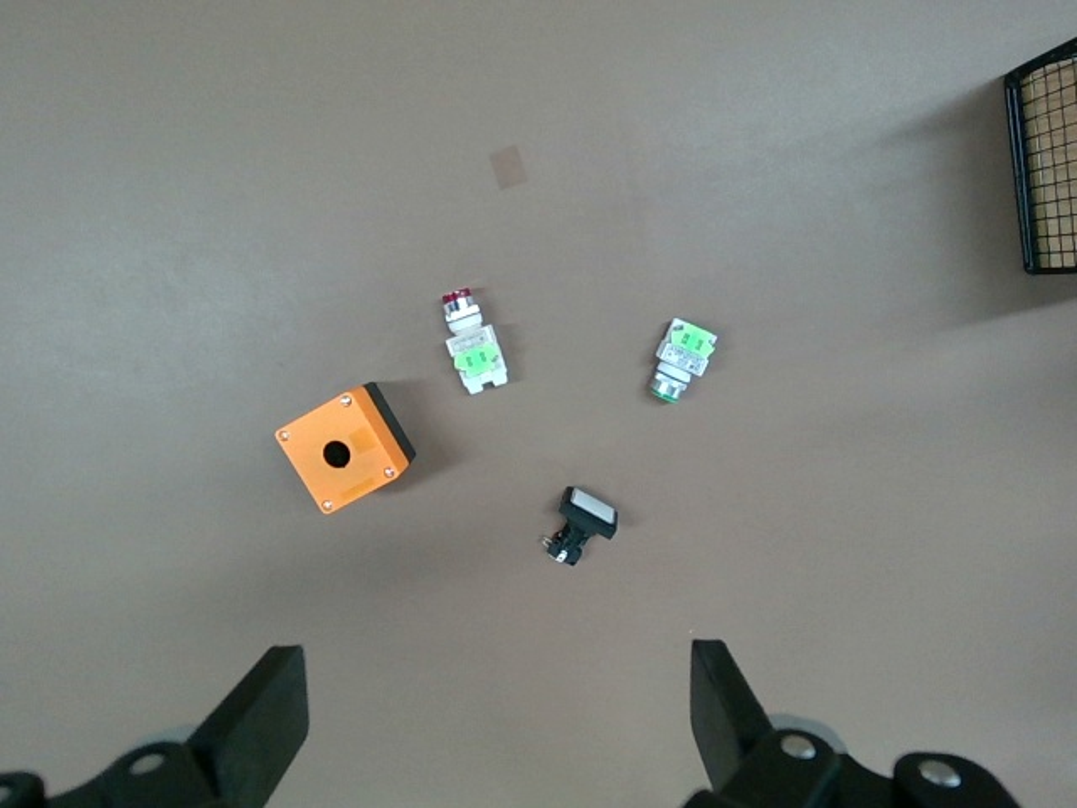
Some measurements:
So how far away from us is the orange box in this picture? (Unit: m)
Answer: 0.502m
Let's figure out how wide the orange box is. (Unit: m)
Answer: 0.086m
